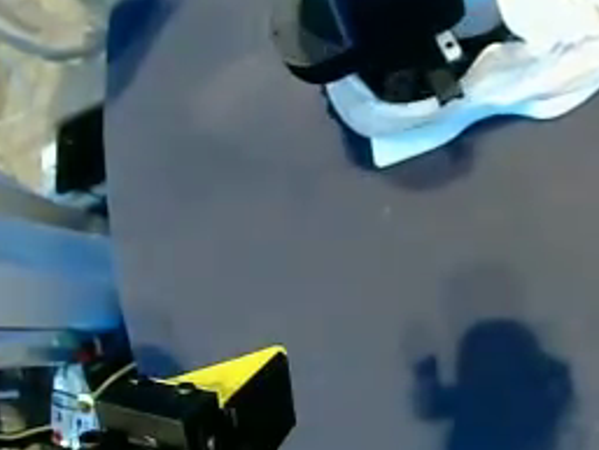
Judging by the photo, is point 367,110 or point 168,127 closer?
point 367,110

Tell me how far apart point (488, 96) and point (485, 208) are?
9.5cm

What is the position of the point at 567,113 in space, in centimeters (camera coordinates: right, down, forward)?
(22.7, -9.6, 36.7)

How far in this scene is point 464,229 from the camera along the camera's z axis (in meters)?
0.389

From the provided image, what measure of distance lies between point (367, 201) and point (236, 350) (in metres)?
0.186

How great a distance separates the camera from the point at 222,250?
0.470 m

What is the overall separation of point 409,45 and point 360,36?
1.33 inches

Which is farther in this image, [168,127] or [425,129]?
[168,127]

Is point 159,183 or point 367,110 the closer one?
point 367,110

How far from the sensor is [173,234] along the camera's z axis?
0.494 meters

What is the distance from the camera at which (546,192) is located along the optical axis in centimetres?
36.7

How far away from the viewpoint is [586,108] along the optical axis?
36.1cm

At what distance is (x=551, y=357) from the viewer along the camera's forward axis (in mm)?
350

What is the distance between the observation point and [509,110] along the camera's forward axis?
0.377m

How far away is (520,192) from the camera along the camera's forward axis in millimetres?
375

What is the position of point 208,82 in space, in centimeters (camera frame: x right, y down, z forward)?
(-10.3, -14.5, 50.5)

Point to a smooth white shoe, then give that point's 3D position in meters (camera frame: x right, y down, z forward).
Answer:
[565,36], at (0.193, -0.144, 0.309)

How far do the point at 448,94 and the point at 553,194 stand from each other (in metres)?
0.159
